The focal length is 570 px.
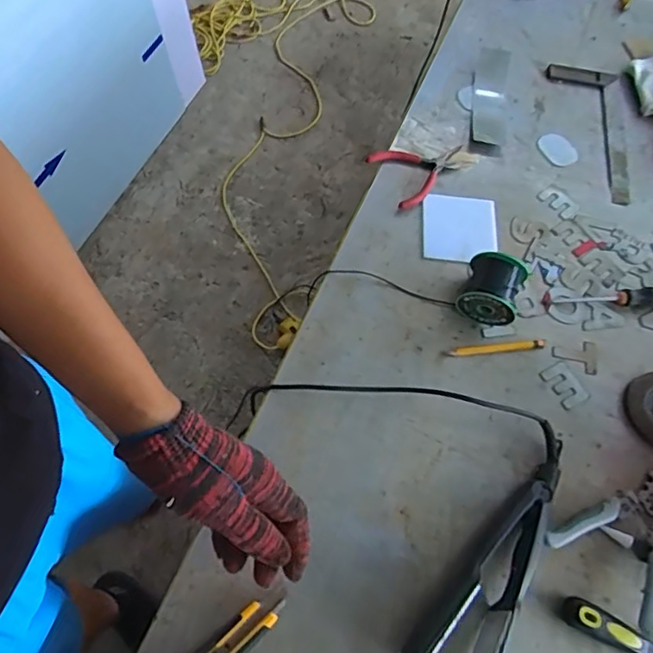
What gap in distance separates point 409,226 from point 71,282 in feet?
1.79

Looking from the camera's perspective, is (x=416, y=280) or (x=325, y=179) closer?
(x=416, y=280)

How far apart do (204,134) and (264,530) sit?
5.170 feet

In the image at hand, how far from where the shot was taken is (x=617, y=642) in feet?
2.10

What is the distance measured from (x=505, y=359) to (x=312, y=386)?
0.25 m

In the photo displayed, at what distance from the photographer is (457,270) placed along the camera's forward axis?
79.9cm

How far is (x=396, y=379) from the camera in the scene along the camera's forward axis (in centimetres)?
71.7

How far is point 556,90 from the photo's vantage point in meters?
0.96

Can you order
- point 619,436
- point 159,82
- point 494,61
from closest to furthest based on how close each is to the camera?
point 619,436
point 494,61
point 159,82

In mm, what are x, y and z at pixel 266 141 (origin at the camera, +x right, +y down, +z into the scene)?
(-195, -593, 1768)

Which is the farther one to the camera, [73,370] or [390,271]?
[390,271]

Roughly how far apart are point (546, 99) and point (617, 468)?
1.909 ft

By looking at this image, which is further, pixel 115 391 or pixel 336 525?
pixel 336 525

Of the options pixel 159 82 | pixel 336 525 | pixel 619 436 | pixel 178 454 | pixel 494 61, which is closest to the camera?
pixel 178 454

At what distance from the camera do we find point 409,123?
0.88 m

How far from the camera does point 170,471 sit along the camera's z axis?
1.216ft

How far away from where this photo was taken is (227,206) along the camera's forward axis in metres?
1.64

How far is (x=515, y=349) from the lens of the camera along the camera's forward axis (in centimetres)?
76.4

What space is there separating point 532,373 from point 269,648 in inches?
17.55

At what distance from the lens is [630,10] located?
107.1 cm

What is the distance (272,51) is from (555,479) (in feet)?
5.59

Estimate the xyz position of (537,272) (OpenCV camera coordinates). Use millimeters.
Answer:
(284, -76, 811)

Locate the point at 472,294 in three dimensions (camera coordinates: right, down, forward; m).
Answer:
(0.175, -0.041, 0.719)
